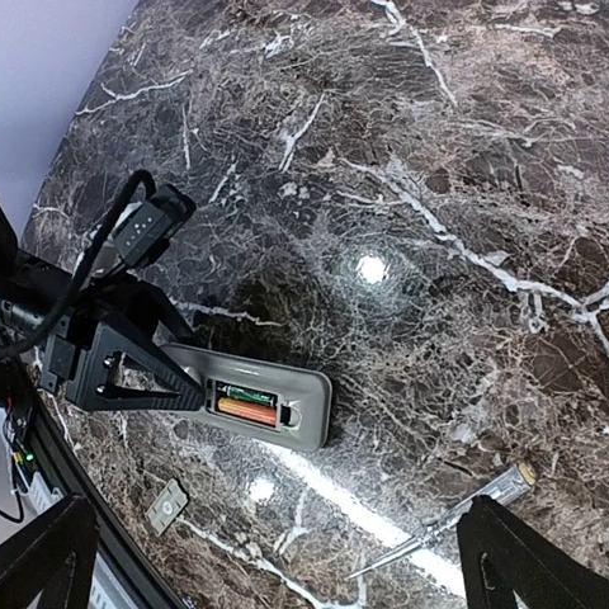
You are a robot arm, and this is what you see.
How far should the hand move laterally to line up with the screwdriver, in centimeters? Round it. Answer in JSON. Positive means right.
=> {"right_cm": 12}
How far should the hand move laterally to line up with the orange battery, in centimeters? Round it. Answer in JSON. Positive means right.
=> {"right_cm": -2}
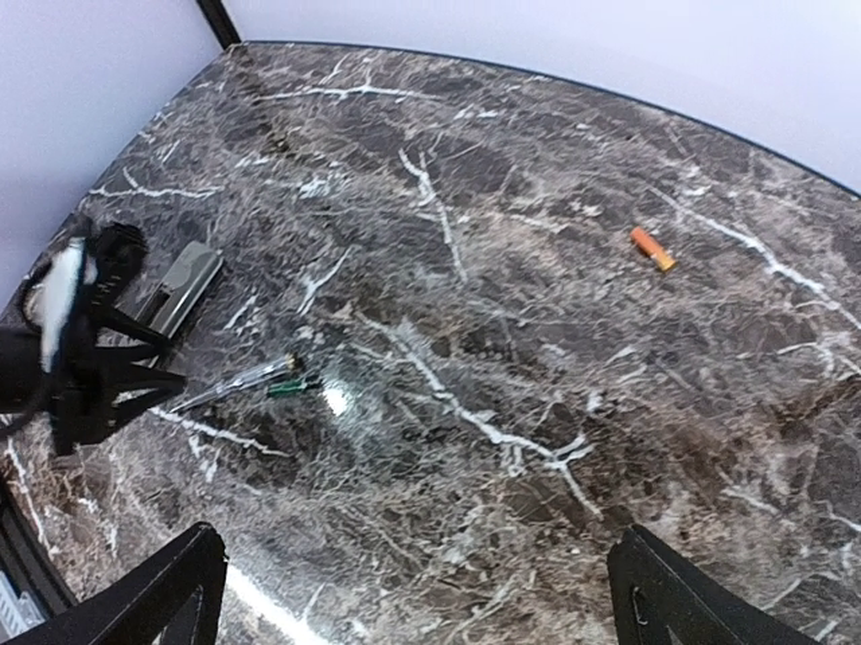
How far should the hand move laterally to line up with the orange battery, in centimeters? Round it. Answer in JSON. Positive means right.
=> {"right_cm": 18}
